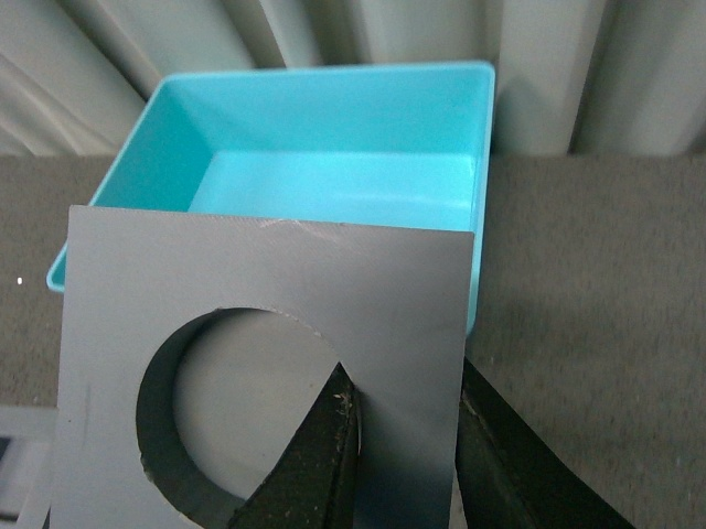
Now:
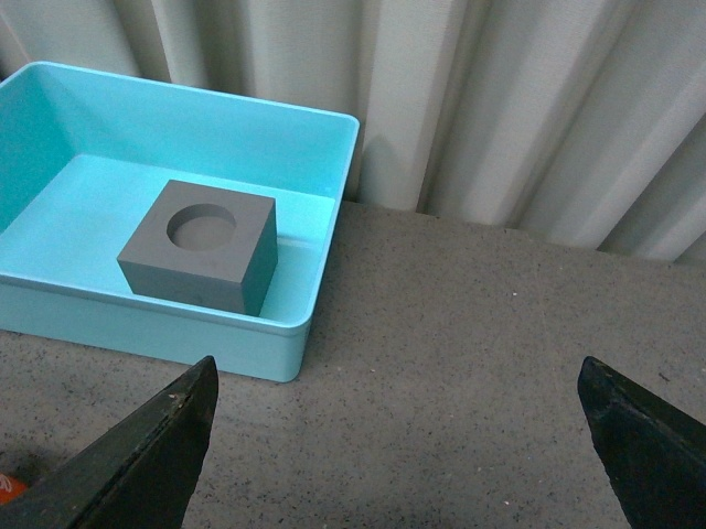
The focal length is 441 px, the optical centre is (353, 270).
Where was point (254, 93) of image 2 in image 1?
[370, 57]
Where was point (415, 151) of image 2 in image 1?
[565, 88]
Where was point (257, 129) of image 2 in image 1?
[380, 98]
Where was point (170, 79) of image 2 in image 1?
[284, 63]
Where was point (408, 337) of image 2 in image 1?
[574, 310]
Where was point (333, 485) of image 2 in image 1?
hidden
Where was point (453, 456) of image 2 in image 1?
[641, 445]
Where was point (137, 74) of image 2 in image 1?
[253, 65]
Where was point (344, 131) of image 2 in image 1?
[478, 81]
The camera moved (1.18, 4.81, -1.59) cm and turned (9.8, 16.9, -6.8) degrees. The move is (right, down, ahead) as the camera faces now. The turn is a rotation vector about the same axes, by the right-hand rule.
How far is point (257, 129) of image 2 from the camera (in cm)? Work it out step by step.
Match in image 1: (380, 98)
Lens distortion: small
Without the rotation = (380, 98) rotated by (-9.8, -16.9, 6.8) degrees = (265, 175)
Parallax in y = 175 - 129 = 46 px
Pixels from centre = 175 - 270 = -95 px
Depth = (focal length × move down - pixels from centre × move ahead) / parallax = (441 × 4.81 - (-95) × (-1.59)) / 46 = (2121.21 - 151.05) / 46 = 1970.16 / 46 = 42.8 cm
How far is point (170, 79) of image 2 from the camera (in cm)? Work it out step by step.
Match in image 1: (284, 63)
Lens distortion: small
Without the rotation = (284, 63) rotated by (-9.8, -16.9, 6.8) degrees = (172, 122)
Parallax in y = 122 - 79 = 43 px
Pixels from centre = 122 - 270 = -148 px
Depth = (focal length × move down - pixels from centre × move ahead) / parallax = (441 × 4.81 - (-148) × (-1.59)) / 43 = (2121.21 - 235.32) / 43 = 1885.89 / 43 = 43.9 cm
